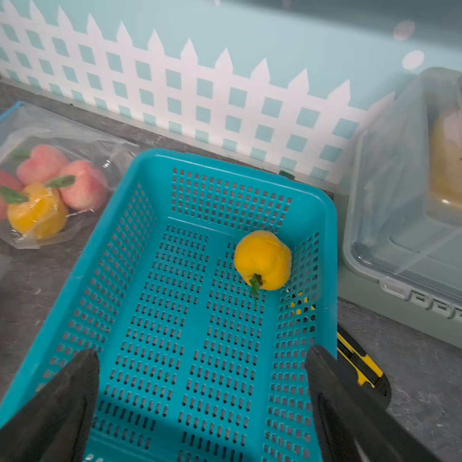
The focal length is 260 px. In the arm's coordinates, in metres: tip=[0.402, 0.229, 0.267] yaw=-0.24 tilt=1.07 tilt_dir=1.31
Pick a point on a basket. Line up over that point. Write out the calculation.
Basket: at (188, 320)
Spot straight below the gripper: (193, 402)
Offset right in the image ~ -0.009 m
Offset up in the image ~ 0.086 m
Image right, in the arm's axes = (cos(yaw), sin(yaw)) = (cos(-0.24), sin(-0.24)) = (0.971, -0.238)
Image up, in the arm's axes = (-sin(yaw), cos(yaw)) = (0.238, 0.971)
Move = offset right * image right + offset up * image up = -0.009 * (0.971, -0.238) + 0.086 * (0.238, 0.971) = (0.012, 0.086) m
New position = tip + move = (0.402, 0.229) + (0.012, 0.086) = (0.414, 0.315) m
Length of the move = sqrt(0.012**2 + 0.086**2) = 0.087 m
Lined up already (within 0.02 m)? 0.087 >= 0.02, so no
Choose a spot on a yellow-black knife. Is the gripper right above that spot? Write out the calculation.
Yellow-black knife: at (360, 364)
Spot straight below the gripper: (193, 402)
Offset right in the image ~ 0.202 m
Offset up in the image ~ 0.037 m
Image right, in the arm's axes = (cos(yaw), sin(yaw)) = (cos(-0.24), sin(-0.24)) = (0.971, -0.238)
Image up, in the arm's axes = (-sin(yaw), cos(yaw)) = (0.238, 0.971)
Move = offset right * image right + offset up * image up = 0.202 * (0.971, -0.238) + 0.037 * (0.238, 0.971) = (0.205, -0.012) m
New position = tip + move = (0.402, 0.229) + (0.205, -0.012) = (0.607, 0.217) m
Length of the move = sqrt(0.205**2 + (-0.012)**2) = 0.205 m
Lined up (within 0.02 m)? 0.205 >= 0.02, so no
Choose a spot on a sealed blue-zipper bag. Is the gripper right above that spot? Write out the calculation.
Sealed blue-zipper bag: at (28, 188)
Spot straight below the gripper: (193, 402)
Offset right in the image ~ -0.241 m
Offset up in the image ~ 0.233 m
Image right, in the arm's axes = (cos(yaw), sin(yaw)) = (cos(-0.24), sin(-0.24)) = (0.971, -0.238)
Image up, in the arm's axes = (-sin(yaw), cos(yaw)) = (0.238, 0.971)
Move = offset right * image right + offset up * image up = -0.241 * (0.971, -0.238) + 0.233 * (0.238, 0.971) = (-0.179, 0.284) m
New position = tip + move = (0.402, 0.229) + (-0.179, 0.284) = (0.223, 0.513) m
Length of the move = sqrt((-0.179)**2 + 0.284**2) = 0.336 m
Lined up (within 0.02 m)? 0.336 >= 0.02, so no
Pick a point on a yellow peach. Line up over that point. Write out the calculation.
Yellow peach: at (264, 258)
Spot straight below the gripper: (193, 402)
Offset right in the image ~ 0.084 m
Offset up in the image ~ 0.140 m
Image right, in the arm's axes = (cos(yaw), sin(yaw)) = (cos(-0.24), sin(-0.24)) = (0.971, -0.238)
Image up, in the arm's axes = (-sin(yaw), cos(yaw)) = (0.238, 0.971)
Move = offset right * image right + offset up * image up = 0.084 * (0.971, -0.238) + 0.140 * (0.238, 0.971) = (0.115, 0.116) m
New position = tip + move = (0.402, 0.229) + (0.115, 0.116) = (0.517, 0.345) m
Length of the move = sqrt(0.115**2 + 0.116**2) = 0.163 m
Lined up already (within 0.02 m)? 0.163 >= 0.02, so no
